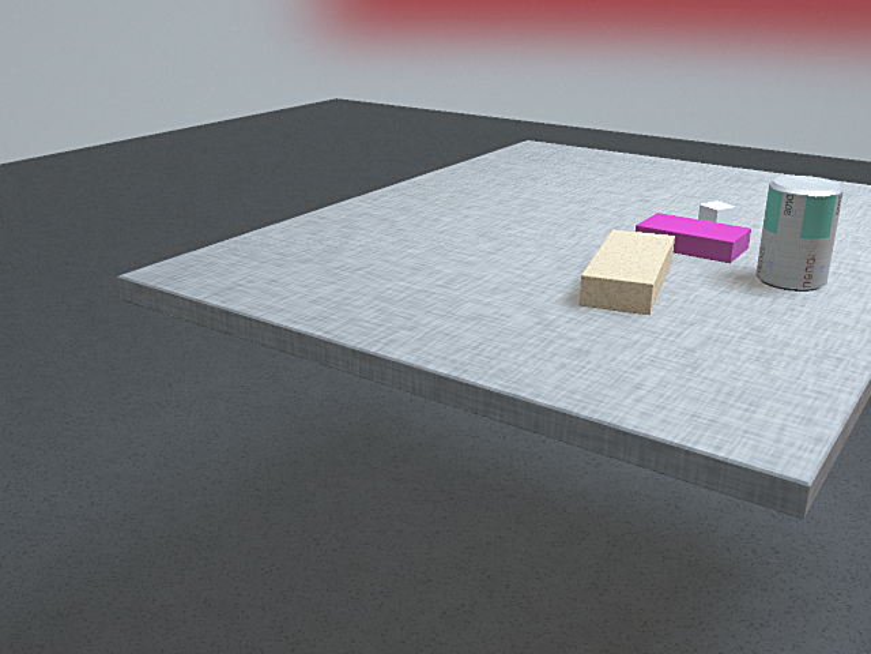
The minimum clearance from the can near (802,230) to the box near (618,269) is 9.3 centimeters.
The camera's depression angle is 23°.
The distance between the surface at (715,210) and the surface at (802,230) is 22.5 centimeters.
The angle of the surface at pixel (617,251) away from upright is 90°.
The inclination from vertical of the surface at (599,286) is 0°.
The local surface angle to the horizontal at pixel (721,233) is 2°.
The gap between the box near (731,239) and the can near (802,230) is 3.9 centimeters.
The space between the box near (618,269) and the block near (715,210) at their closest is 15.0 centimeters.
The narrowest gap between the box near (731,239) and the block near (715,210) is 4.2 centimeters.
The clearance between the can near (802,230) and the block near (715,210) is 14.7 centimeters.
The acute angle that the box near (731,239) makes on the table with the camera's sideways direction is 35°.
